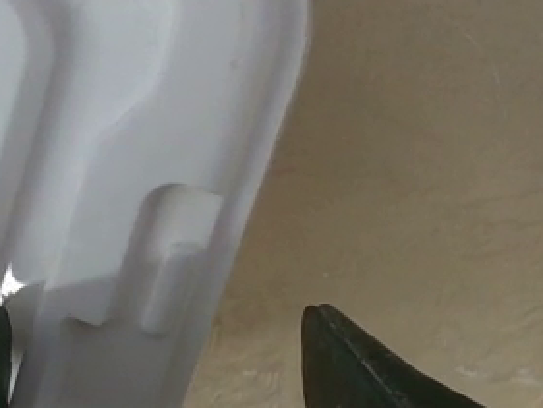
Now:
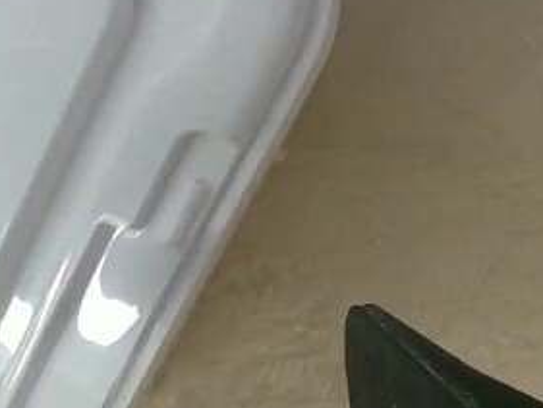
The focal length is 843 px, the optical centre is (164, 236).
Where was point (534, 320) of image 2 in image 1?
[501, 349]
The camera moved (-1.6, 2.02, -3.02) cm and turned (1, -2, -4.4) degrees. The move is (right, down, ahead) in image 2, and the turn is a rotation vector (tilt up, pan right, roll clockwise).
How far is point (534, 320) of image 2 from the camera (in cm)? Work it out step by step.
Same point in image 1: (501, 349)
Lens distortion: small
Corrected for the turn = (501, 349) rotated by (-1, 2, 4.4) degrees = (526, 393)
Parallax in y = 393 − 320 = 73 px
Pixels from centre = 393 − 236 = 157 px
Depth = (focal length × move down − pixels from centre × move ahead) / parallax = (843 × 2.02 − 157 × (-3.02)) / 73 = (1702.86 − (-474.14)) / 73 = 2177 / 73 = 29.8 cm
